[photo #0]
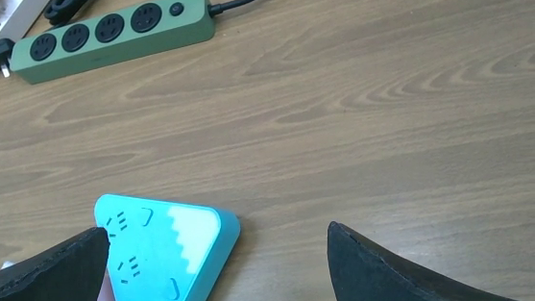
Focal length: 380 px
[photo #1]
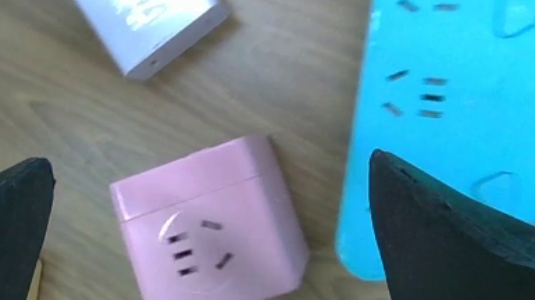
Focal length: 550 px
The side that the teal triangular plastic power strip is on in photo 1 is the right.
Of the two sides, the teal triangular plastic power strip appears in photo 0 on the left.
